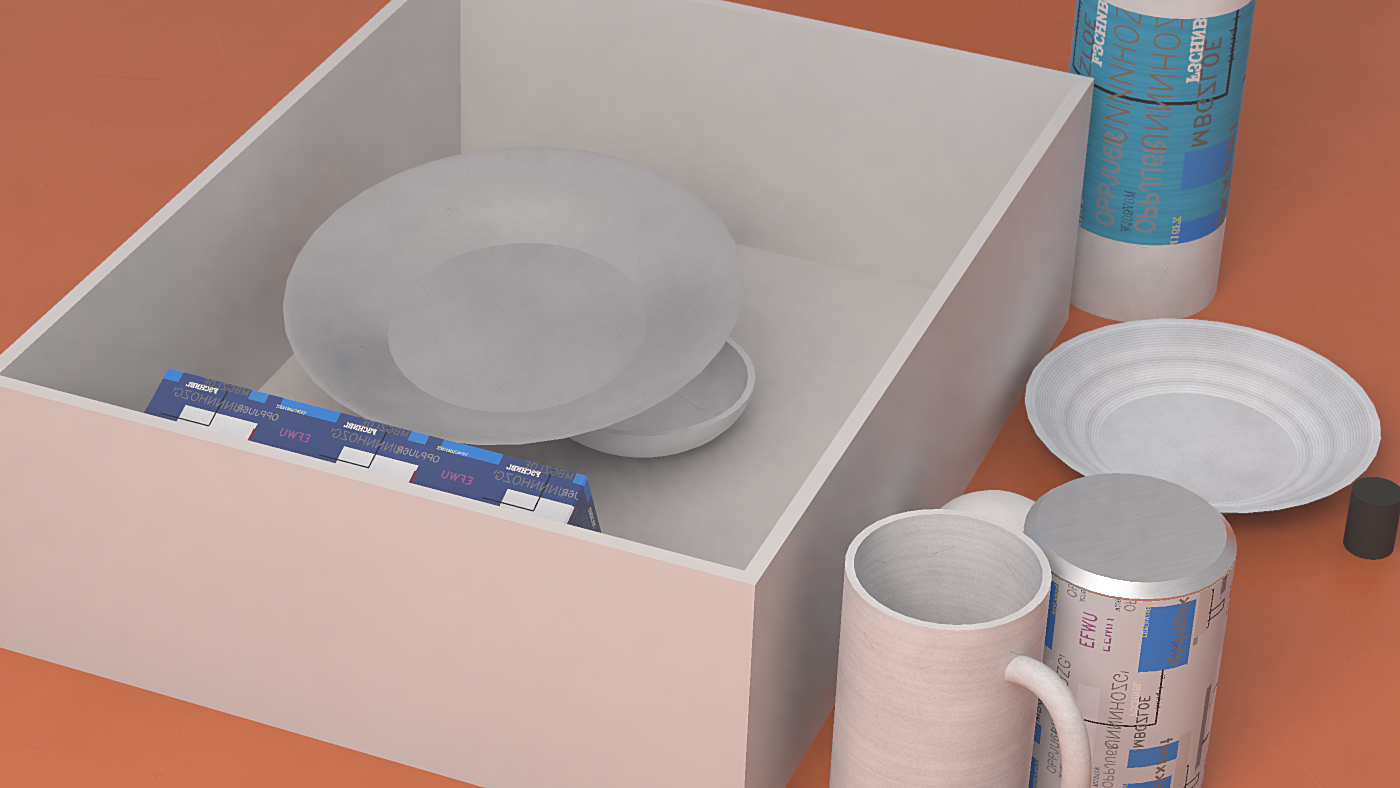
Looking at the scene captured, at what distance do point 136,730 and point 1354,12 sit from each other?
32.64 inches

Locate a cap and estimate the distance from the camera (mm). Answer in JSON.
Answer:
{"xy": [1372, 518], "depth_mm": 1351}

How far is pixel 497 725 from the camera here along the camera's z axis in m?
1.21

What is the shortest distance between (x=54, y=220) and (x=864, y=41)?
1.251ft

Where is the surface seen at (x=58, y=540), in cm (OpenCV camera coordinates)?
(-23.4, 5.3, 124.3)

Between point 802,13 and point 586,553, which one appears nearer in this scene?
point 586,553

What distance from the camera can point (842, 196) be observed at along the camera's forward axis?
1514 millimetres

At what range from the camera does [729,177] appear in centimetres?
153.2

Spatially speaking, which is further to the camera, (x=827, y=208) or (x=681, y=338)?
(x=827, y=208)

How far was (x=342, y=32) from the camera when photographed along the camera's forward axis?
1718 mm

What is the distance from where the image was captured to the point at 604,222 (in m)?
1.40

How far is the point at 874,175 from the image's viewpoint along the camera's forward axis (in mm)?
1502

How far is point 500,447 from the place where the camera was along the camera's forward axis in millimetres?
1403

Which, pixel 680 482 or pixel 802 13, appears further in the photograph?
pixel 802 13

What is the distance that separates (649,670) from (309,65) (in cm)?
60.7

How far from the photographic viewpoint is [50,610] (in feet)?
4.14

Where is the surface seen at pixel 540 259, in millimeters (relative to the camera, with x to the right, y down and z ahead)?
(-65, -55, 1391)

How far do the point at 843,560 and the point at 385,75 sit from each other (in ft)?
1.21
